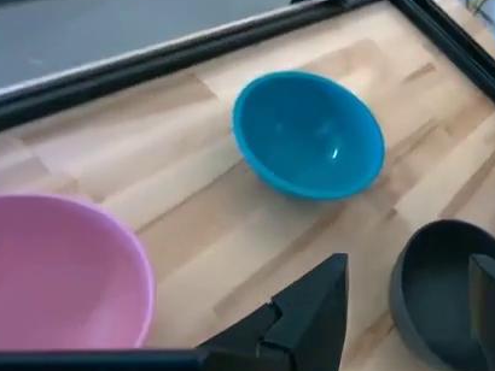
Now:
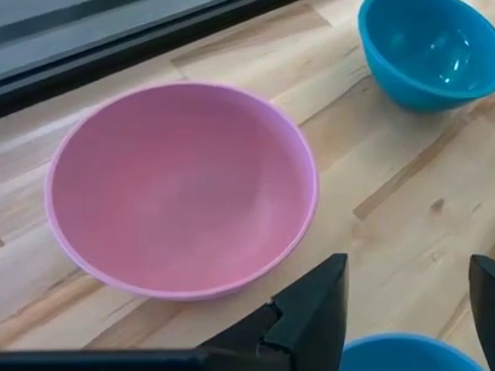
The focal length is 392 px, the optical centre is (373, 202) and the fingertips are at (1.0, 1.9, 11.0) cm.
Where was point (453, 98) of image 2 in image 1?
[320, 197]
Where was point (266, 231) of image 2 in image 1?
[105, 334]
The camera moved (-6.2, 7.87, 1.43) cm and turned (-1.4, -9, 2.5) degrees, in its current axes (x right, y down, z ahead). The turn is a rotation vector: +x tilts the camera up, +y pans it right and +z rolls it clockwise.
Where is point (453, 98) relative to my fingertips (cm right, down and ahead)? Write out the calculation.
In image 1: (320, 197)
Lens distortion: small
Corrected for the turn = (320, 197) rotated by (1.4, 9, -2.5) degrees = (381, 188)
Disparity in y = 188 − 98 = 90 px
Pixels from centre = 188 − 202 = -14 px
Depth = (focal length × move down − pixels from centre × move ahead) / disparity = (392 × 7.87 − (-14) × 1.43) / 90 = (3085.04 − (-20.02)) / 90 = 3105.06 / 90 = 34.5 cm
Right of the camera = (x − centre x) × depth / focal length = (453 − 373) × 34.5 / 392 = 7.0 cm
Down from the camera = (y − centre y) × depth / focal length = (98 − 202) × 34.5 / 392 = -9.2 cm
From the fingertips = (right, down, depth) − fingertips = (7.0, -9.2, 34.5) − (1.0, 1.9, 11.0) = (6.0, -11.1, 23.5) cm
Would the fingertips close on that exact spot? no
